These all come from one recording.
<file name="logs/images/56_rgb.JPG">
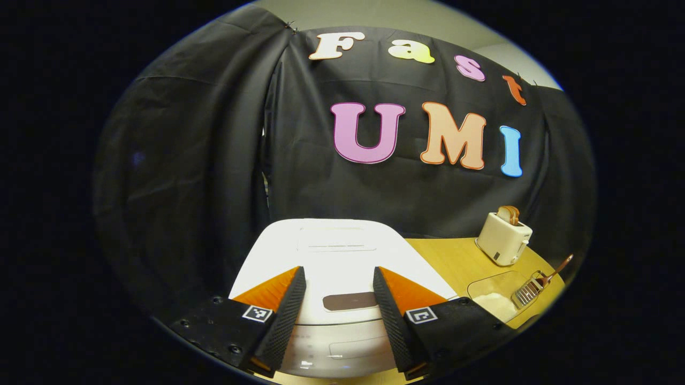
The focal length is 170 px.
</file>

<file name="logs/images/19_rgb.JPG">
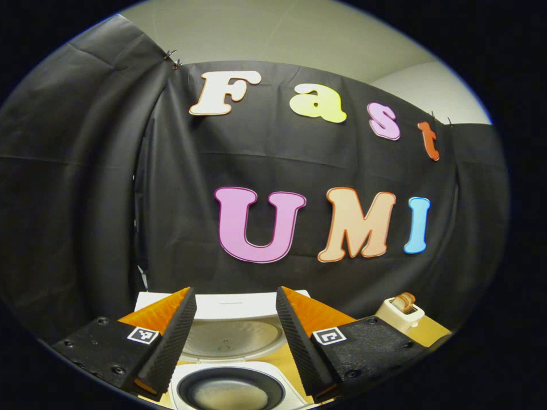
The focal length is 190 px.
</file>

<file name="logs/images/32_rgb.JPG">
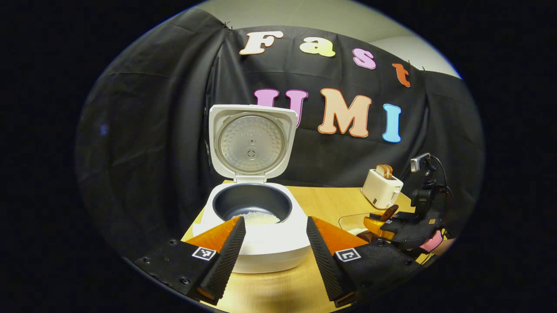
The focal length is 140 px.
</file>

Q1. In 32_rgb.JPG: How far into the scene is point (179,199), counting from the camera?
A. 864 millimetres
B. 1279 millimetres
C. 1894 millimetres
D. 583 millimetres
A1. D.

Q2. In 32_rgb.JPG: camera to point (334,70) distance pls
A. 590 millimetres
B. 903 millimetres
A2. A.

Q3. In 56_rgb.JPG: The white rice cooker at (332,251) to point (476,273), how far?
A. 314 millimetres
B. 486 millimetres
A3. B.

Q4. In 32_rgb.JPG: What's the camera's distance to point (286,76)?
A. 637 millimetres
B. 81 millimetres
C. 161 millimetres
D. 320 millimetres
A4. A.

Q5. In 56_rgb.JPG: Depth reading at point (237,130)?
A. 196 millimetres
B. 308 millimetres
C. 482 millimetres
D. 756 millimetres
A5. C.

